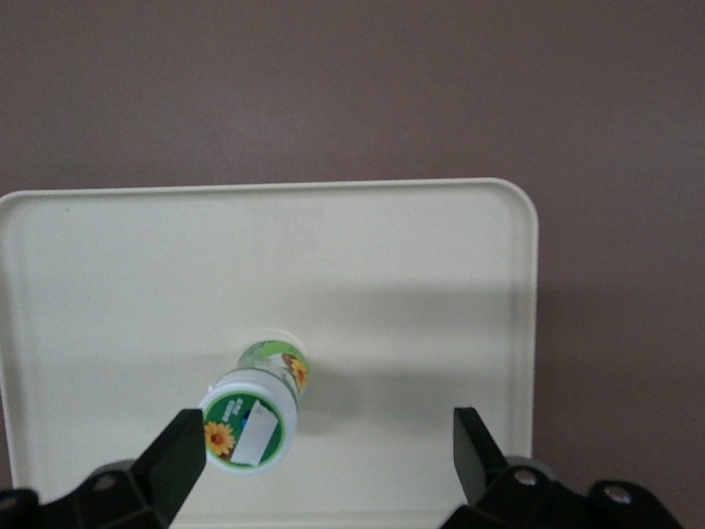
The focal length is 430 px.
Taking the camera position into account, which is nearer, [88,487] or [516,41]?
[88,487]

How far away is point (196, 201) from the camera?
29.9 centimetres

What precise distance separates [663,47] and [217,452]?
1.264ft

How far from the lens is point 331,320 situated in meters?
0.309

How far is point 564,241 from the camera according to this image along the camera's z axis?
0.304 meters

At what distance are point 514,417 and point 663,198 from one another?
19.1cm

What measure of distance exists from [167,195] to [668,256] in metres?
0.362

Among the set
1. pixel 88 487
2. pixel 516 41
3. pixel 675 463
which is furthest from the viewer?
pixel 675 463

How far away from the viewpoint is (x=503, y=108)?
0.962 feet

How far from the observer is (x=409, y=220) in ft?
0.987

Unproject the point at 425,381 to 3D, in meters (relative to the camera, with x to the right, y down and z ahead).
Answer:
(0.051, 0.087, 0.315)

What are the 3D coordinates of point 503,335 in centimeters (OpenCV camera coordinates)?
(10.7, 5.2, 31.0)

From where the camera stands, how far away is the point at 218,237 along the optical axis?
0.992ft

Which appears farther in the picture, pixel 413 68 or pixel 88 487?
pixel 413 68

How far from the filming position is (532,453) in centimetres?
32.2

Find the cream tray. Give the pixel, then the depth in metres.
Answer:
(419,254), 0.304 metres

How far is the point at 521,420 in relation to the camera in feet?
1.034

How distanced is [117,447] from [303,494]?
146 millimetres

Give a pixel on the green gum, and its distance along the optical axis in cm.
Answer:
(255, 413), 23.0 cm
